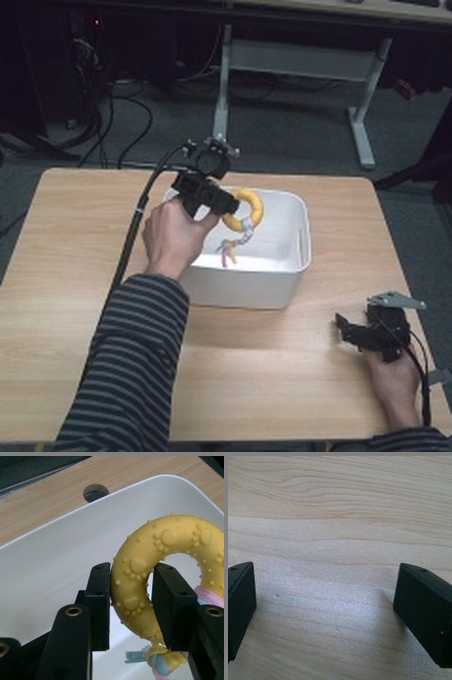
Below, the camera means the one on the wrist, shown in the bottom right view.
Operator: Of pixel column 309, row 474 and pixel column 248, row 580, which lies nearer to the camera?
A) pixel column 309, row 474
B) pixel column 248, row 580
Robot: B
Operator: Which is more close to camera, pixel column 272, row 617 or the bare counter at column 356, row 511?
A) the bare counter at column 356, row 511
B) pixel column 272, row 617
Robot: B
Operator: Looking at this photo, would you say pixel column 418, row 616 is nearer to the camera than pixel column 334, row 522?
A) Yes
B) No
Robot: A
